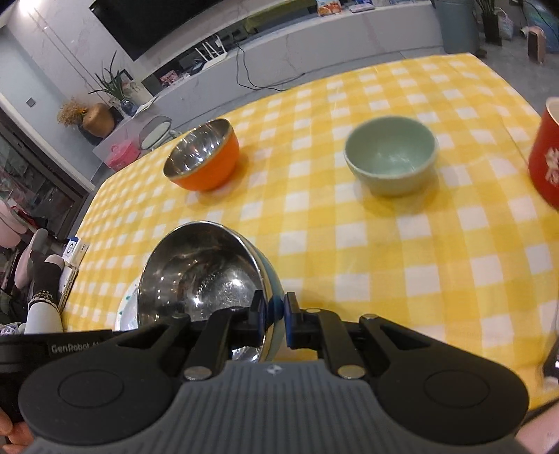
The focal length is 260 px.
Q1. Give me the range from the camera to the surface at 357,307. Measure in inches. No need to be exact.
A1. Maybe 8 in.

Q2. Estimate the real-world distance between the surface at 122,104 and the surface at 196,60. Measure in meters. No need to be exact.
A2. Around 0.74 m.

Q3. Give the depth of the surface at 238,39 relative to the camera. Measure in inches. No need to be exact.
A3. About 55 in.

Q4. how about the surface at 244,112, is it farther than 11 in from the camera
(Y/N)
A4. Y

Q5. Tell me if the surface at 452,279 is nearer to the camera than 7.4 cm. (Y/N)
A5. N

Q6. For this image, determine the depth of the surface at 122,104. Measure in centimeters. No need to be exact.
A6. 170 cm or so.

